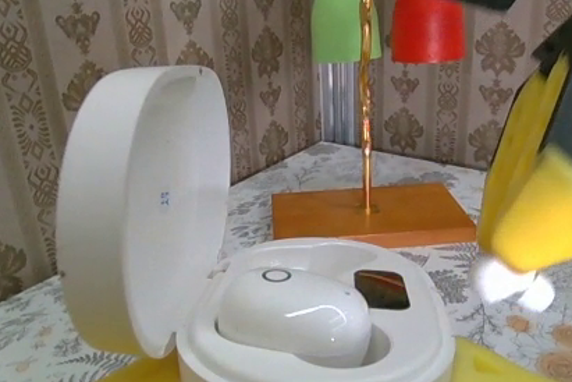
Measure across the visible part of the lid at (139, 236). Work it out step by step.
Physical size ≈ 3.6 cm
Edges: (128, 352), (155, 69)
Size in pixels = √((155 - 128)² + (352 - 69)²) = 284 px
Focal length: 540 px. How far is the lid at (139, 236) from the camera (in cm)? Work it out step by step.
Depth = focal length · physical size / size in pixels = 540 · 3.6 / 284 = 6.8 cm
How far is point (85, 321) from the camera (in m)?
0.064
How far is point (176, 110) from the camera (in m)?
0.086
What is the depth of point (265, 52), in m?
0.763
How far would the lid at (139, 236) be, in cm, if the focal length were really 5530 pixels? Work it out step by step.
Depth = focal length · physical size / size in pixels = 5530 · 3.6 / 284 = 70.1 cm
